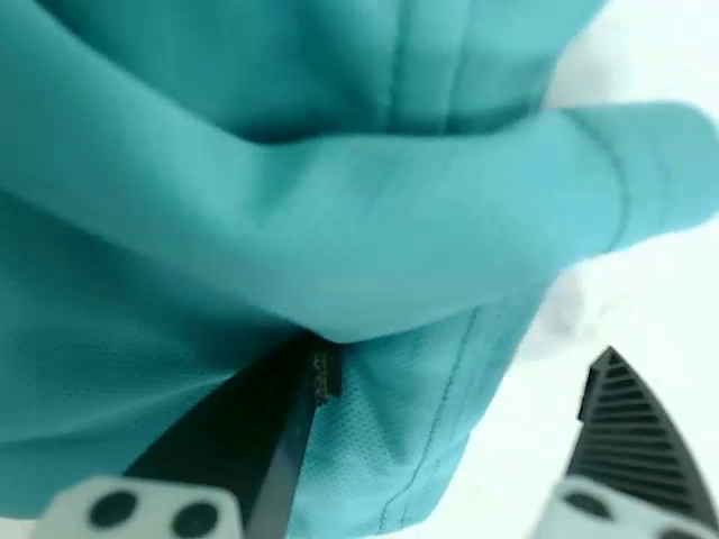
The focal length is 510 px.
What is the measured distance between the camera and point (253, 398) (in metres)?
0.101

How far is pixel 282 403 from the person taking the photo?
100 mm

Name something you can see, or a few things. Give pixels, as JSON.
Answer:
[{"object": "teal shirt", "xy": [336, 225]}]

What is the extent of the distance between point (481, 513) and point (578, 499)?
12.3 centimetres

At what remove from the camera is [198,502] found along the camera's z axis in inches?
2.85

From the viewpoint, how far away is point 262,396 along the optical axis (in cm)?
10.2

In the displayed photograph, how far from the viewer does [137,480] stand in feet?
0.254

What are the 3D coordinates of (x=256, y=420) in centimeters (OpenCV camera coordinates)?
(-1.8, 2.9, 9.5)

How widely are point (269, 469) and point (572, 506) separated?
4.6cm

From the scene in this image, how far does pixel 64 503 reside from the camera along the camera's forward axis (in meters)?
0.070

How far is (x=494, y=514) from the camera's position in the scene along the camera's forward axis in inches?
7.17

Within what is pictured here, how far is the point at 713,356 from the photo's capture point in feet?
0.410

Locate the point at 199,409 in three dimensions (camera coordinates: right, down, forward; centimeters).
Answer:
(-2.9, 2.8, 9.7)
